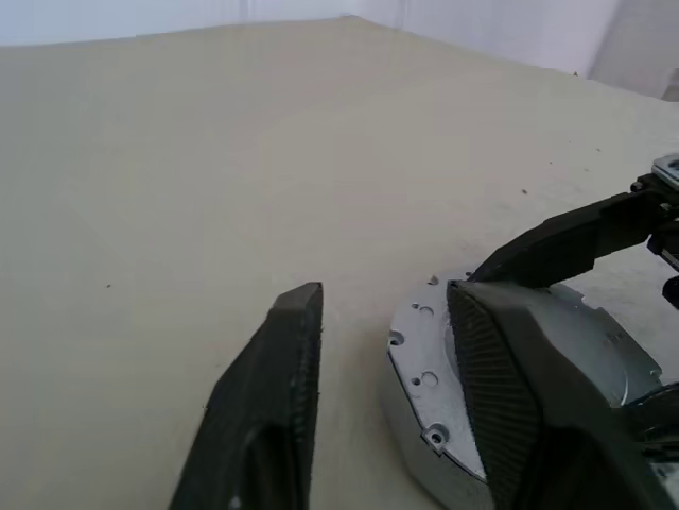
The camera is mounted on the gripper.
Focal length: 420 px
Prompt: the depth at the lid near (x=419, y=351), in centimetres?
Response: 13.1 cm

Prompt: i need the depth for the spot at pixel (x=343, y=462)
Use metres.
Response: 0.145 m

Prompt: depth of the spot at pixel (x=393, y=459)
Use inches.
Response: 5.8 in

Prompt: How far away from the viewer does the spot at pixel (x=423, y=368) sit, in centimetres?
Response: 12.5 cm

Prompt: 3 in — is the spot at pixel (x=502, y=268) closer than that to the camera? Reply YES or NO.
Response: NO

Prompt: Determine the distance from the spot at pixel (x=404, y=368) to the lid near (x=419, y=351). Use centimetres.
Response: 0.9 cm

